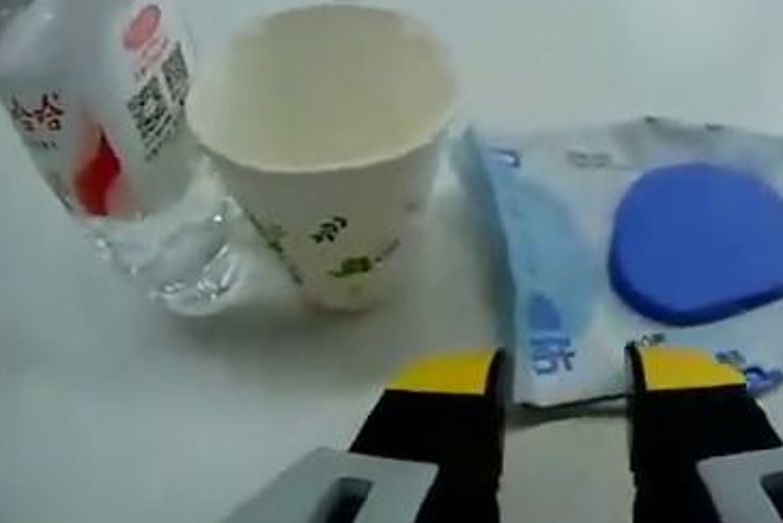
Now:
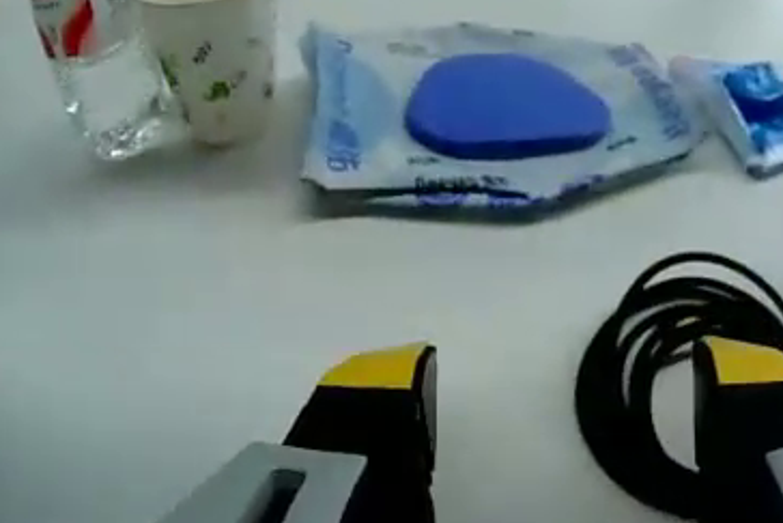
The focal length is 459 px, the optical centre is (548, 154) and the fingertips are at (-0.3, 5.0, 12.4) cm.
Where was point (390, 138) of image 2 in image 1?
[599, 309]
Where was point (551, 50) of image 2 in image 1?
[744, 152]
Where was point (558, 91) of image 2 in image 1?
[767, 216]
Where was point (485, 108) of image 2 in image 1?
[700, 252]
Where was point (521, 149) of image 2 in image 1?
[743, 305]
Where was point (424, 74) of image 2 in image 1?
[622, 202]
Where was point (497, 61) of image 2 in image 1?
[697, 174]
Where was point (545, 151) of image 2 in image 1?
[763, 302]
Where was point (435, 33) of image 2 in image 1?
[621, 133]
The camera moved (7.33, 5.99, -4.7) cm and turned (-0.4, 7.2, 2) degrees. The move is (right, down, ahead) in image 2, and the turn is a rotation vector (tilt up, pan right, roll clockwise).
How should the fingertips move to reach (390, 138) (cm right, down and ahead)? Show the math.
Same point in image 1: (599, 309)
Lens distortion: small
With the camera's turn undone = (599, 309) rotated by (0.4, -7.2, -2) degrees = (546, 304)
Disparity in y = 304 − 138 = 166 px
Pixels from centre = 304 − 154 = 150 px
Depth = (focal length × move down − pixels from centre × move ahead) / disparity = (459 × 5.99 − 150 × (-4.7)) / 166 = (2749.41 − (-705)) / 166 = 3454.41 / 166 = 20.8 cm
Right of the camera ≈ -7.5 cm
Down from the camera ≈ -0.7 cm
Offset = (right, down, depth) − fingertips = (-7.5, -0.7, 20.8) − (-0.3, 5.0, 12.4) = (-7.2, -5.7, 8.4) cm
Between the fingers? no
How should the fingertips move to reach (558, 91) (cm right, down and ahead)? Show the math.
Same point in image 1: (767, 216)
Lens distortion: too large to triangulate
Depth by eye ≈ 25.7 cm
Right of the camera = (x − centre x) × depth / focal length = (558 − 548) × 25.7 / 459 = 0.6 cm
Down from the camera = (y − centre y) × depth / focal length = (91 − 154) × 25.7 / 459 = -3.5 cm
Offset = (right, down, depth) − fingertips = (0.6, -3.5, 25.7) − (-0.3, 5.0, 12.4) = (0.9, -8.5, 13.3) cm
Between the fingers? no
